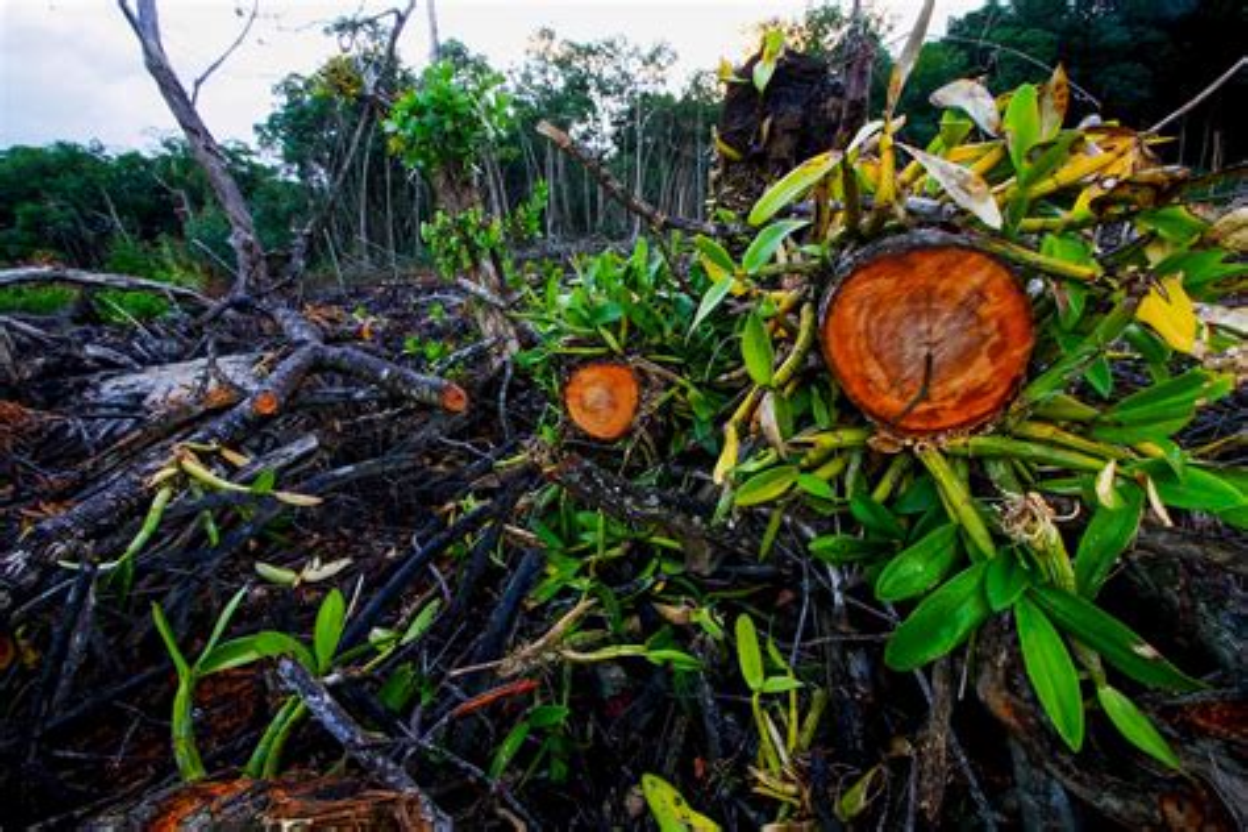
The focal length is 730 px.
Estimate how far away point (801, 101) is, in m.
1.357
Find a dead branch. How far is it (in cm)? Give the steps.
Position in the image: (627, 193)
Edges: (538, 130), (730, 235)
Size in pixels = sqrt((730 - 538)^2 + (235 - 130)^2) = 219 px
True size ≈ 40.2 cm
Depth = focal length * true size / size in pixels = 730 * 40.2 / 219 = 134.0 cm
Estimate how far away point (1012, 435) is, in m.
0.808
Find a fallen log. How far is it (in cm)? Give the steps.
Position in the image: (928, 335)
Edges: (825, 298), (1025, 369)
Size in pixels = sqrt((1025 - 825)^2 + (369 - 298)^2) = 212 px
True size ≈ 22.1 cm
Depth = focal length * true size / size in pixels = 730 * 22.1 / 212 = 76.1 cm
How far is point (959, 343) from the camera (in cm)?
75.0
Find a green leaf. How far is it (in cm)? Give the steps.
Position in the image: (1112, 641)
Edges: (1033, 588), (1199, 688)
Size in pixels = sqrt((1199 - 1033)^2 + (688 - 588)^2) = 194 px
True size ≈ 18.7 cm
Depth = focal length * true size / size in pixels = 730 * 18.7 / 194 = 70.4 cm
